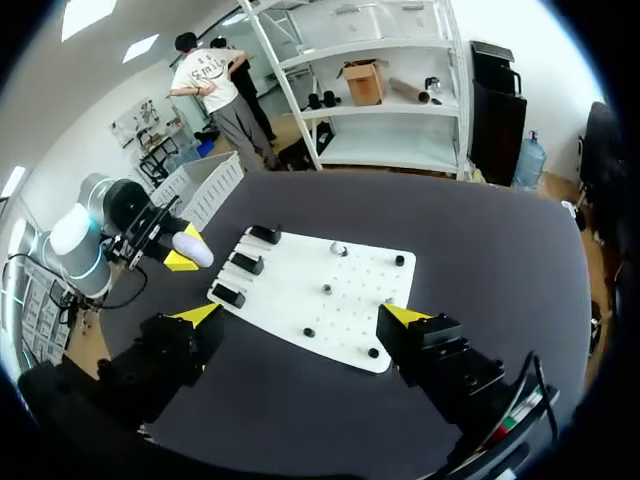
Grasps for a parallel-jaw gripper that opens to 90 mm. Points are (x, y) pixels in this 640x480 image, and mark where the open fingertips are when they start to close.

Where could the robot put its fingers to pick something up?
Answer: [[263, 246], [274, 228]]

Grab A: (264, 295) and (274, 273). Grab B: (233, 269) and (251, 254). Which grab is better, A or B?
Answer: B

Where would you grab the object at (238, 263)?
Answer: [[247, 284], [259, 252]]

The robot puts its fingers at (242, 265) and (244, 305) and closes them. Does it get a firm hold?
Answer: No

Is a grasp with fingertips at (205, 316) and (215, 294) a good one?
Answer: No

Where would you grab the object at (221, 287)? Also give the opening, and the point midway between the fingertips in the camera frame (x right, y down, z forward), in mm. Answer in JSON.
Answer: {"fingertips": [[227, 311], [239, 288]], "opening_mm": 42, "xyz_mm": [-114, 102, 302]}

